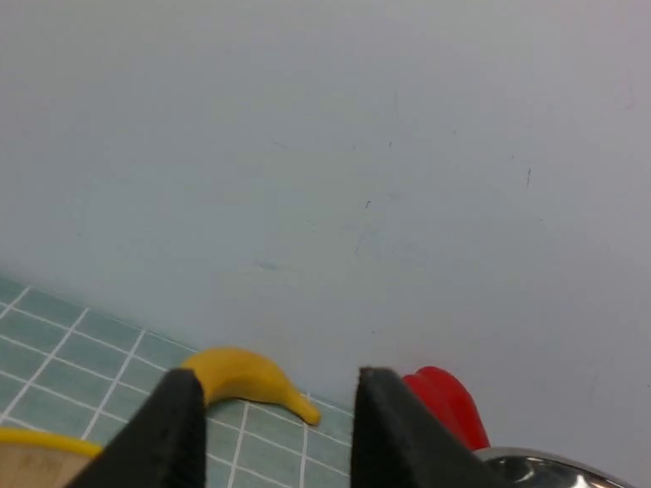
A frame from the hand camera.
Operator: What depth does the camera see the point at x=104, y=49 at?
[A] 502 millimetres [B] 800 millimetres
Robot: [A] 502 millimetres
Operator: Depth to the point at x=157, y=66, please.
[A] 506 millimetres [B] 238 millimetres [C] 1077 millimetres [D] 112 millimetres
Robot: [A] 506 millimetres
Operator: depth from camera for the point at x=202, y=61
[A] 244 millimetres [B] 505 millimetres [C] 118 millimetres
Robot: [B] 505 millimetres
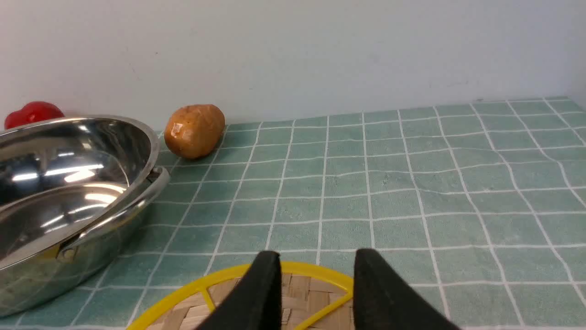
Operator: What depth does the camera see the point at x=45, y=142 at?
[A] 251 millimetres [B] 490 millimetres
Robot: [B] 490 millimetres
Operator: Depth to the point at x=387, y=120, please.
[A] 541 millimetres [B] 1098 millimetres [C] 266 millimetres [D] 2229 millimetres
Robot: [A] 541 millimetres
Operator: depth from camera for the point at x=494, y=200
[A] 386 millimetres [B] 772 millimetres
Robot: [A] 386 millimetres
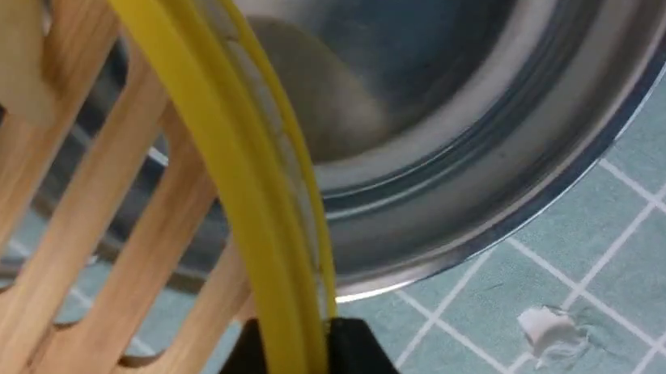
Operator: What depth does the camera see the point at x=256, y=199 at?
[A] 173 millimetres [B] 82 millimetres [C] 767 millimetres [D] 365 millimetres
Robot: [B] 82 millimetres
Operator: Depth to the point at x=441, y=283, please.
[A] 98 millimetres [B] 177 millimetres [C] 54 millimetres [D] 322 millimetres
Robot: [D] 322 millimetres
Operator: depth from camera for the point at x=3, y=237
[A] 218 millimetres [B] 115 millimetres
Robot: [B] 115 millimetres
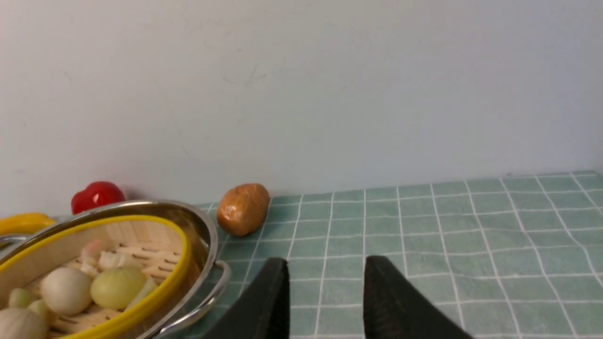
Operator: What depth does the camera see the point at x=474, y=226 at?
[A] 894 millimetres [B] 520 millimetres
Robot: [B] 520 millimetres
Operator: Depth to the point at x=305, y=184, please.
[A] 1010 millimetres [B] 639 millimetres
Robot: [B] 639 millimetres
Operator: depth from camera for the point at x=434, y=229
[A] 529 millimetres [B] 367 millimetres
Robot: [A] 529 millimetres
